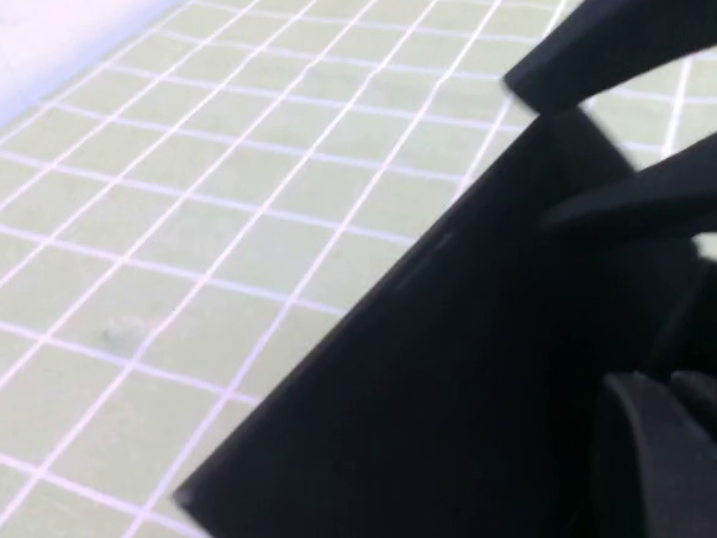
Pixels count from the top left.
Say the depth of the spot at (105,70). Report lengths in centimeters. 45 cm.
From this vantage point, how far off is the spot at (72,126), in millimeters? I'd say 407 mm.
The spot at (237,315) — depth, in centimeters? About 27 cm from the camera.
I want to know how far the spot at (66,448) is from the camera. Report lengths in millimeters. Maybe 238 mm.
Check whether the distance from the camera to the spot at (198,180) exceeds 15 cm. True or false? true
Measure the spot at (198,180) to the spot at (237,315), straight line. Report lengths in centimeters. 10 cm
